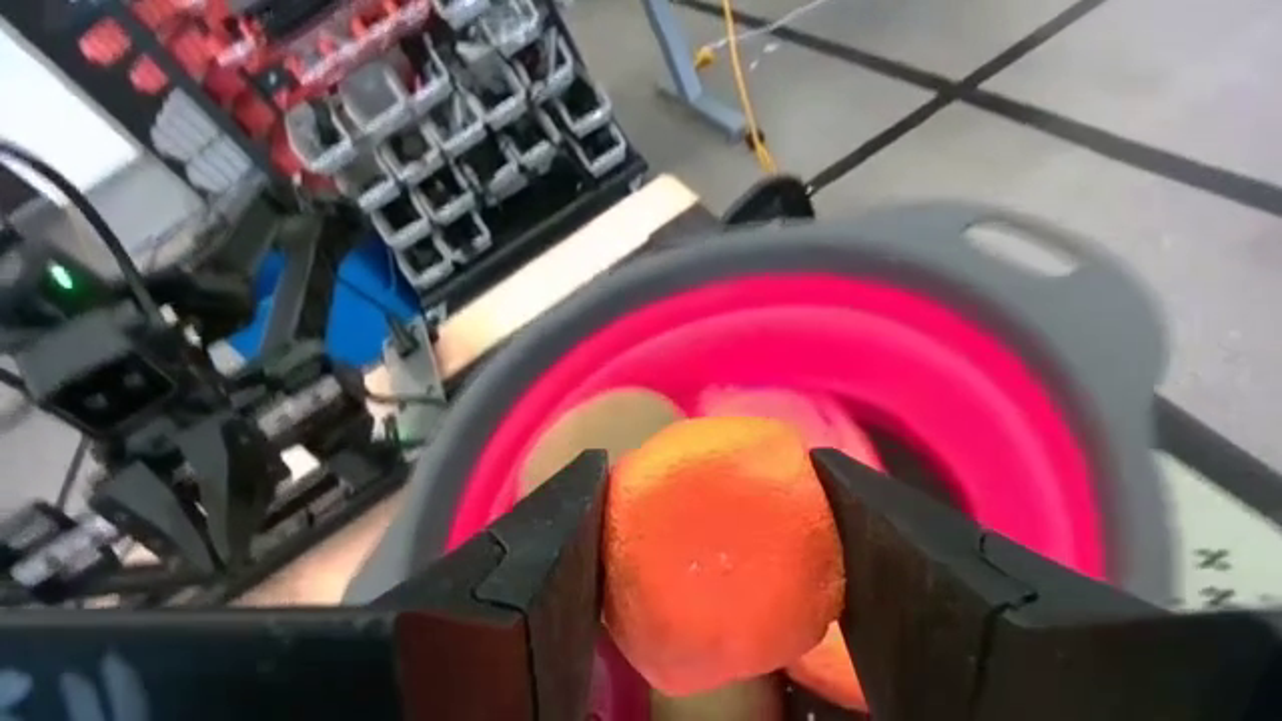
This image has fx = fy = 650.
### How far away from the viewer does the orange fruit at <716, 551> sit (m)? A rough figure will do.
0.09

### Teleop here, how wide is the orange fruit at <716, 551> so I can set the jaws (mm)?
33

